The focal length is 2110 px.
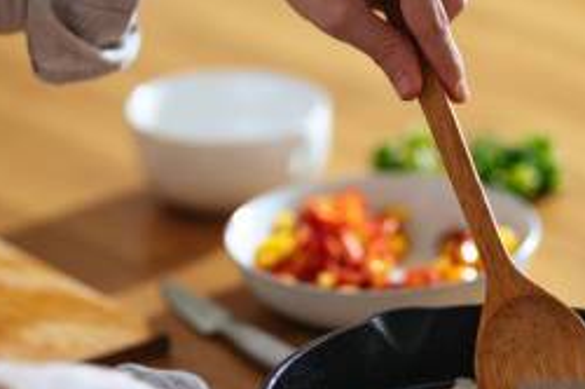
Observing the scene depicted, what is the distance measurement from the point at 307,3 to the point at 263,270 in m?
0.31

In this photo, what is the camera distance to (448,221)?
180 centimetres

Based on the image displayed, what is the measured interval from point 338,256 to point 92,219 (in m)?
0.33

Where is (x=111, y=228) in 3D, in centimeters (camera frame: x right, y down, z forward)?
(-16, 3, 192)

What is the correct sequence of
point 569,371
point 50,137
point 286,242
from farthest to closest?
point 50,137, point 286,242, point 569,371

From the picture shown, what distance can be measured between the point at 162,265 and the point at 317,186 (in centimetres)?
15

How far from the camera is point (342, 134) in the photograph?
6.80ft

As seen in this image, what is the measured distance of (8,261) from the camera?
1812 millimetres

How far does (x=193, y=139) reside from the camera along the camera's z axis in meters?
1.88

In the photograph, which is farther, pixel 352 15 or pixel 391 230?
pixel 391 230

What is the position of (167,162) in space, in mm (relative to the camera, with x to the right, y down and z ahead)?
(-111, -28, 1893)

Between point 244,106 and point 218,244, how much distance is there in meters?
0.22

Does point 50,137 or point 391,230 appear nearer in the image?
point 391,230

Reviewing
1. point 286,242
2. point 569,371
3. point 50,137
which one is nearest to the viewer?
point 569,371

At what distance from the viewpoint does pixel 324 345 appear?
1.37 meters

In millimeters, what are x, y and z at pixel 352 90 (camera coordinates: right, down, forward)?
(62, -107, 2184)

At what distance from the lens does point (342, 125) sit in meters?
2.10

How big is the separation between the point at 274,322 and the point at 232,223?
10cm

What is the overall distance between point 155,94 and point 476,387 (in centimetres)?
72

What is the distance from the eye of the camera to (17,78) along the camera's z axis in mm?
2285

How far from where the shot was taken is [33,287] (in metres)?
1.76

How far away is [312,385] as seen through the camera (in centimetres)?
136
